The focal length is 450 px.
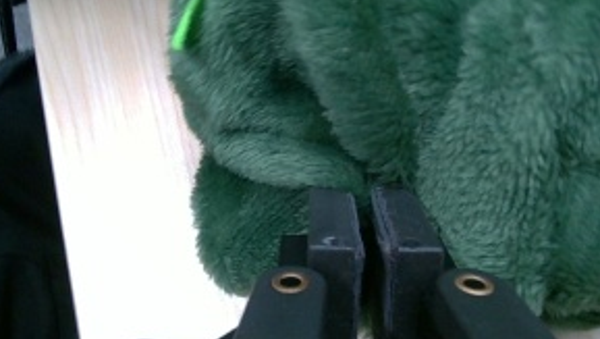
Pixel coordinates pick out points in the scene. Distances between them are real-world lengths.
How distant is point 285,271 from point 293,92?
0.041m

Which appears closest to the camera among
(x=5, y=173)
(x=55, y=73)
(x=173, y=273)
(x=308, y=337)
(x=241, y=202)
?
(x=308, y=337)

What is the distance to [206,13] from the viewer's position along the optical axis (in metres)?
0.090

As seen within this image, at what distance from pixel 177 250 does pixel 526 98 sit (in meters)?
0.116

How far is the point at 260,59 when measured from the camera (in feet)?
0.303

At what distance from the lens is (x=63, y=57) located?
22.1cm

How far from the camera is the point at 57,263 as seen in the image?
0.264 m

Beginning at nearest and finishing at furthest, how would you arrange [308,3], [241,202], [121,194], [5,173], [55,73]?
[308,3] < [241,202] < [121,194] < [55,73] < [5,173]

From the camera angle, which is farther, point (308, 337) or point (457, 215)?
point (457, 215)

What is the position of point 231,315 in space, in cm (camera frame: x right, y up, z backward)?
(-2.1, -4.4, -13.6)

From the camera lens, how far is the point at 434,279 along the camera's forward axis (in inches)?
2.80

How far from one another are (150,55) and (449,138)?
6.20 inches

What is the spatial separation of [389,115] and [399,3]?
2.4cm

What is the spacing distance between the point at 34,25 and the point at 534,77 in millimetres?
246

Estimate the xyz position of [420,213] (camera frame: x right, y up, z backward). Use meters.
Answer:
(0.022, -0.008, -0.083)

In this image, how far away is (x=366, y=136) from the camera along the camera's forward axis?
0.095 metres

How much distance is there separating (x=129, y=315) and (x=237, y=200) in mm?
65

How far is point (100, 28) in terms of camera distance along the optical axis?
227 mm

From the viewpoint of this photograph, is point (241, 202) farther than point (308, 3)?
Yes

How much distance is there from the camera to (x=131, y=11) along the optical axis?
0.750 feet

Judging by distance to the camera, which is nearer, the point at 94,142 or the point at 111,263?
the point at 111,263

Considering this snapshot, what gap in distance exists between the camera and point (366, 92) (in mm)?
90

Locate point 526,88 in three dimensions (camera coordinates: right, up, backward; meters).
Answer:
(0.045, 0.016, -0.089)
